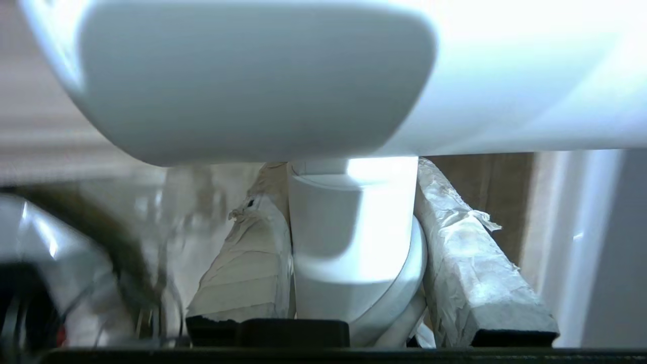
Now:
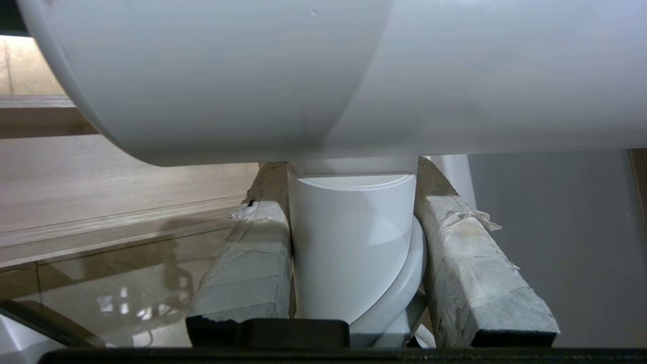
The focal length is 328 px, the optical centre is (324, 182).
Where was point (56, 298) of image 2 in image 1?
[92, 190]
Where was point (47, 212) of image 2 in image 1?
[67, 106]
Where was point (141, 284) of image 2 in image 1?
[176, 189]
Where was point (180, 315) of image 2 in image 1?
[213, 225]
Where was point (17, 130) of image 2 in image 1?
out of view
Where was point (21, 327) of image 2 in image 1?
[51, 226]
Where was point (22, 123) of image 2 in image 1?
out of view
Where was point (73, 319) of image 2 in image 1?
[109, 212]
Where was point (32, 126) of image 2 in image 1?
out of view
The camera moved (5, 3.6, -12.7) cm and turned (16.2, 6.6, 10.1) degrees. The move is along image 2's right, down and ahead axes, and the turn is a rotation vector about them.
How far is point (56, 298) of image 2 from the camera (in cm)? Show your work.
Match in image 1: (92, 190)
Lens distortion: small
Corrected for the turn = (92, 190) rotated by (-16.2, -6.6, -10.1) degrees = (25, 344)
Disparity in y = 344 - 298 = 46 px
Pixels from centre = 344 - 182 = 162 px
Depth = (focal length · move down - pixels from centre · move ahead) / disparity = (328 · 3.6 - 162 · (-12.7)) / 46 = (1180.8 - (-2057.4)) / 46 = 3238.2 / 46 = 70.4 cm
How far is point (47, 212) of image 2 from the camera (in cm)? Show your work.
Match in image 1: (67, 106)
Lens distortion: small
Corrected for the turn = (67, 106) rotated by (-16.2, -6.6, -10.1) degrees = (0, 251)
Disparity in x = 0 - 47 = -47 px
Pixels from centre = 0 - 324 = -324 px
Depth = (focal length · move right - pixels from centre · move ahead) / disparity = (328 · 5 - (-324) · (-12.7)) / (-47) = (1640 - 4114.8) / (-47) = -2474.8 / (-47) = 52.7 cm
